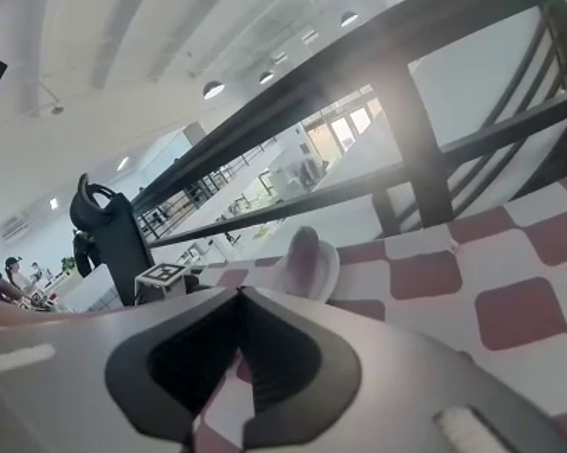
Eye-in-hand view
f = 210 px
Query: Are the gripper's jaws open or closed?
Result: The gripper's jaws are open.
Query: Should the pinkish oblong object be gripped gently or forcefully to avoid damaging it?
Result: Gently
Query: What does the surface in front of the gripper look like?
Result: It is covered with a red and white checked pattern.
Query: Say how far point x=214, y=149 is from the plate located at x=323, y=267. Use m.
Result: Approx. 0.3 metres
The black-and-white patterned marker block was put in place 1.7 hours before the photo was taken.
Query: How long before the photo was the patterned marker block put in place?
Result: 1.7 hours
